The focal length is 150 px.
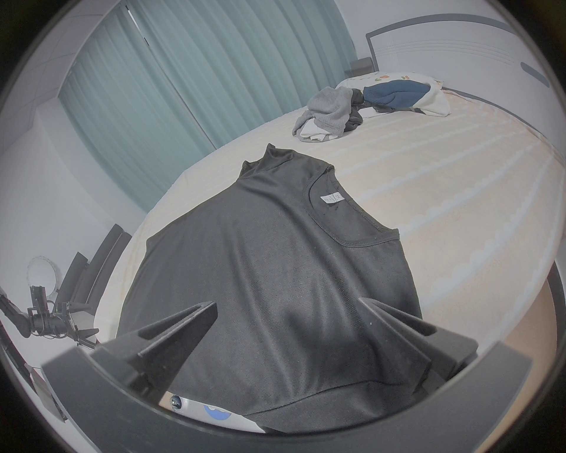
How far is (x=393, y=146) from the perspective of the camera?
251 millimetres

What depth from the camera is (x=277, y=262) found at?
18.8cm

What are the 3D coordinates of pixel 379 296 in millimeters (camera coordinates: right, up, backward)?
(86, -62, -114)

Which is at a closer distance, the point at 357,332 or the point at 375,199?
the point at 357,332

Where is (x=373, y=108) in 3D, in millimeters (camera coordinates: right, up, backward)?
(310, 402, -390)

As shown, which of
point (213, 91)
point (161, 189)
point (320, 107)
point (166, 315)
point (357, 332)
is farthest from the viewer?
point (161, 189)

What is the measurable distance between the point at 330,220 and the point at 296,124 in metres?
0.45

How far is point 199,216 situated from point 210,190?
15.0cm

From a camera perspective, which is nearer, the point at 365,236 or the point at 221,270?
the point at 365,236

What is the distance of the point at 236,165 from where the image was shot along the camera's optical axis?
0.55m

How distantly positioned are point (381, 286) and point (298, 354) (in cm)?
9.5

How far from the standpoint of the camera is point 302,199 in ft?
0.80

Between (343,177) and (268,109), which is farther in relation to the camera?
(268,109)

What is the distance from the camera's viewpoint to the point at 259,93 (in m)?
1.11

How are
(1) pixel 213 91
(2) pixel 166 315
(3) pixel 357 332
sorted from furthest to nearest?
(1) pixel 213 91
(2) pixel 166 315
(3) pixel 357 332

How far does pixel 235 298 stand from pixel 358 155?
333 millimetres

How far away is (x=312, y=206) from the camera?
23.0cm

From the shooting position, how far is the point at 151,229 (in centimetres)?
55.7

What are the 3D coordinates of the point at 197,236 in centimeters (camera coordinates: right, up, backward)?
(-18.7, -2.1, -31.3)

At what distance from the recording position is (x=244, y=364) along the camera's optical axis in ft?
0.39

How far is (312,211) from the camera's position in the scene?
22.2 cm

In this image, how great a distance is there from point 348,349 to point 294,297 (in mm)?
72

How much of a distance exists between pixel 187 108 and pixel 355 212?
5.819ft
